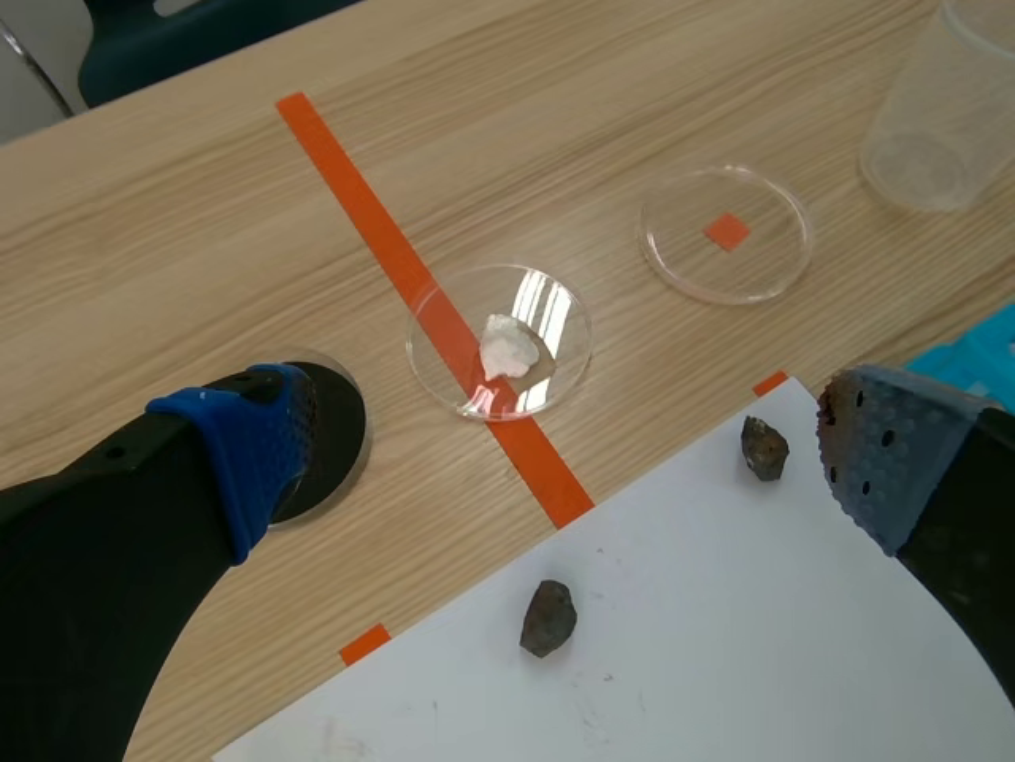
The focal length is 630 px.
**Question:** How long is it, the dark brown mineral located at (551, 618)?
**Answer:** 0.027 m

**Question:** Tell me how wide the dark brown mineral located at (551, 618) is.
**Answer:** 0.018 m

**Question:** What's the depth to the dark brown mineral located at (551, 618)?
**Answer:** 0.232 m

